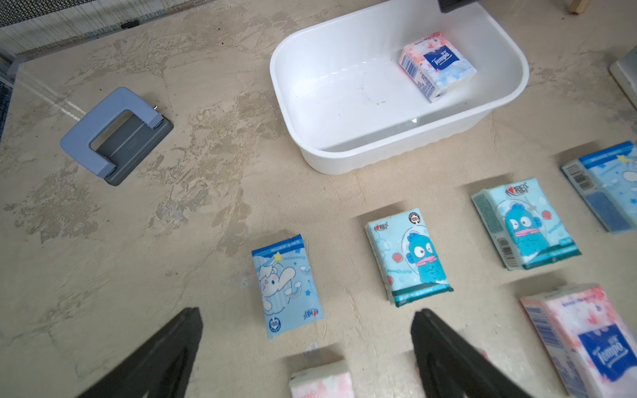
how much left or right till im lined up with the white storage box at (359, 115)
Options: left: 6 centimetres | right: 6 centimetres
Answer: right: 6 centimetres
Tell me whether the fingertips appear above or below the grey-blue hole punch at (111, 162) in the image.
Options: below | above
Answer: below
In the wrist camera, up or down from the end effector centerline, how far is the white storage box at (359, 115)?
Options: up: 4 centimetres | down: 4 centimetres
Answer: up: 4 centimetres
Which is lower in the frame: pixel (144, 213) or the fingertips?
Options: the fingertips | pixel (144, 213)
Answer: the fingertips
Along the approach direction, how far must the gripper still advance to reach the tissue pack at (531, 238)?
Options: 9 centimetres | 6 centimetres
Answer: 9 centimetres
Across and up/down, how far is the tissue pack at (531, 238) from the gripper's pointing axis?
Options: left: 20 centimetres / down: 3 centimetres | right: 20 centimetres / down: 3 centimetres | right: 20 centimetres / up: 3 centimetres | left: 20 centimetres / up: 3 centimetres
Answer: right: 20 centimetres / down: 3 centimetres
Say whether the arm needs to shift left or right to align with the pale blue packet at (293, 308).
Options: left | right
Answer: left
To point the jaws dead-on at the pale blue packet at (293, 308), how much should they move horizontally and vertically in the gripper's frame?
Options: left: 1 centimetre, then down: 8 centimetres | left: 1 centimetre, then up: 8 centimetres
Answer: left: 1 centimetre, then down: 8 centimetres
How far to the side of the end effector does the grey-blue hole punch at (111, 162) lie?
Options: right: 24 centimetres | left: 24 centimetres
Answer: left: 24 centimetres
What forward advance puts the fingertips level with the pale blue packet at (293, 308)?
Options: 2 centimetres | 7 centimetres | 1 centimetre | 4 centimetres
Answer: 7 centimetres
